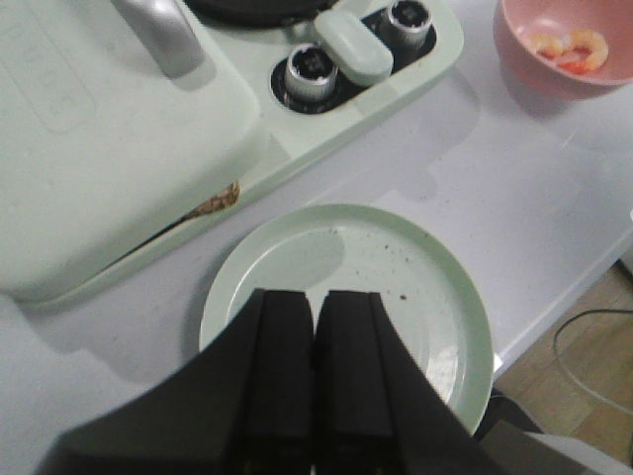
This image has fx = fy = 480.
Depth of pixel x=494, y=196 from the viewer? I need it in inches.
~14.9 in
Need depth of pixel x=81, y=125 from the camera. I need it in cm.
~24.1 cm
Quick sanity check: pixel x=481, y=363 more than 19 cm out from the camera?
yes
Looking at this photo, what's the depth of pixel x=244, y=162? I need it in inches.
~10.3 in
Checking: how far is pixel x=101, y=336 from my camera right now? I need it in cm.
~30.7 cm
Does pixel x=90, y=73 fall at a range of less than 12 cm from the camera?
no
